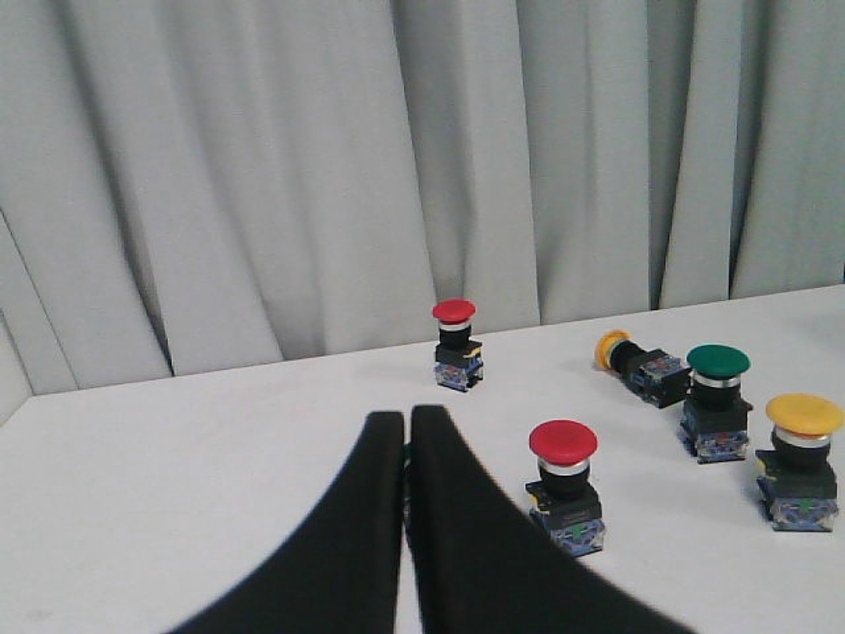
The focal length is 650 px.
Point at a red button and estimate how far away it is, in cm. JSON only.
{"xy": [564, 443], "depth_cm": 36.1}
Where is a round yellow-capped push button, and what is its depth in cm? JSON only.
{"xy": [808, 415], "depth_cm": 36.5}
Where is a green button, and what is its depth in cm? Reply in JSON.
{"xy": [717, 362], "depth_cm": 43.8}
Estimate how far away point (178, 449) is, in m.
0.558
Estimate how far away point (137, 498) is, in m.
0.501
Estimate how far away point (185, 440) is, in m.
0.570
